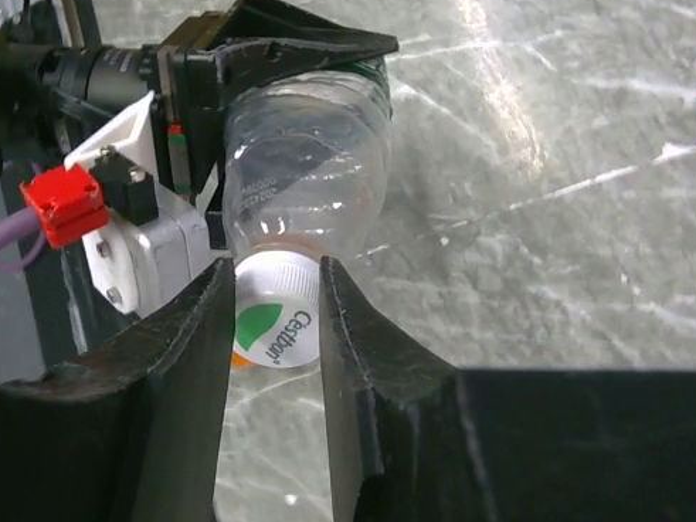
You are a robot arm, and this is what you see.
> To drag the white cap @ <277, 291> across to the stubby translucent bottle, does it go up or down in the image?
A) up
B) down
A) up
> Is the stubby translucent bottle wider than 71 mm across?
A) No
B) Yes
A) No
